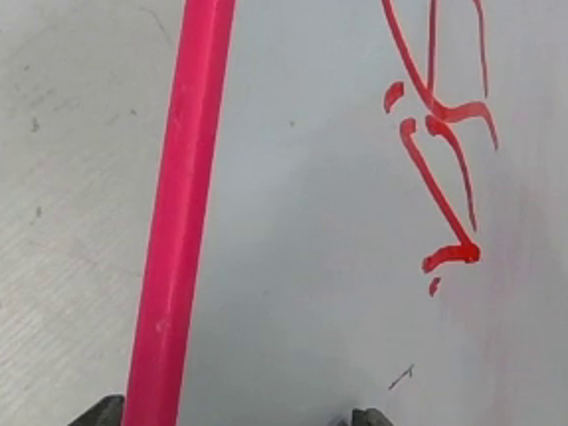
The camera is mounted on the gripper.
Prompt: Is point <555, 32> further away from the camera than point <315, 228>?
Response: yes

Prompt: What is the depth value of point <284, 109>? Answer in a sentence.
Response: The camera is 0.140 metres from point <284, 109>.

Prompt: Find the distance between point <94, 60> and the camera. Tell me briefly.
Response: Somewhere near 0.343 metres.

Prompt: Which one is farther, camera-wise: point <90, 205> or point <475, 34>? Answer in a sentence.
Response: My answer is point <90, 205>.

